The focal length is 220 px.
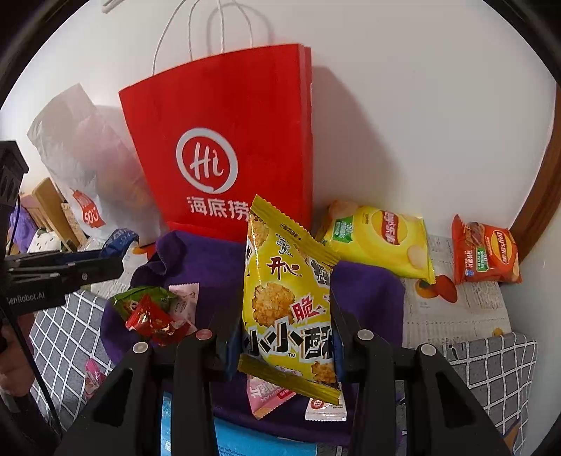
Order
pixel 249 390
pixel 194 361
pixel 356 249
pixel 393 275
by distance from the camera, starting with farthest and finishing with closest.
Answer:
pixel 356 249
pixel 393 275
pixel 249 390
pixel 194 361

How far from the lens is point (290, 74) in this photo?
0.133 meters

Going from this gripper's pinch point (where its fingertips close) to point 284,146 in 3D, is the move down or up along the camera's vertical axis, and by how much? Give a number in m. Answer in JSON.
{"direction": "up", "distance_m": 0.120}

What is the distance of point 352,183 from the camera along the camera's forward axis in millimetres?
318

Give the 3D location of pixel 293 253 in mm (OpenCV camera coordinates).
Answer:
(4, 7, 96)

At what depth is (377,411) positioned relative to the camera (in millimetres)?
41

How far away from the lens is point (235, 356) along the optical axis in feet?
0.249

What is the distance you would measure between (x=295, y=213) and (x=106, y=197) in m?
0.290

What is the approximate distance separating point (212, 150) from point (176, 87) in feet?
0.269

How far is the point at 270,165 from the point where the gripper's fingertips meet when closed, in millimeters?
132

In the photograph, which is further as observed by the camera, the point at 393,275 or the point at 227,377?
the point at 393,275

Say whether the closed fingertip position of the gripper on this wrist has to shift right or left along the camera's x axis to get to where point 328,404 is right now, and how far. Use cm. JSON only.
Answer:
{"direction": "right", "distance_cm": 3.8}

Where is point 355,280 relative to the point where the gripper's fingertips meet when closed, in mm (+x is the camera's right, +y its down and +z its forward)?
(85, 16, 128)

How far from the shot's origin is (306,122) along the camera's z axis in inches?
7.18

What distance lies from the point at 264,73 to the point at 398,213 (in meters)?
0.281

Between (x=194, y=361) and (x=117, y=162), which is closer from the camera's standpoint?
(x=194, y=361)

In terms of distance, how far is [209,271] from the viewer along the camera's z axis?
296mm

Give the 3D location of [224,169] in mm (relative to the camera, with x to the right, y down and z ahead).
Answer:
(-66, -75, 221)

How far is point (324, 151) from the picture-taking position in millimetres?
293

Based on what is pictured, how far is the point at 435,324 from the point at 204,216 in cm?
34.8

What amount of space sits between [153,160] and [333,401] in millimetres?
302

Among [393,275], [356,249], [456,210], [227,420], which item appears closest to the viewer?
[227,420]

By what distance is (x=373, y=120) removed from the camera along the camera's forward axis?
24.2 cm

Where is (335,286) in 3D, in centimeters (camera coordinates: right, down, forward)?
(6.3, 6.0, 26.4)

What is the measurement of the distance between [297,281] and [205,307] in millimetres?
209

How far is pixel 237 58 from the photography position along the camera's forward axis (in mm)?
129

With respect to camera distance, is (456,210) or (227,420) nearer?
(227,420)
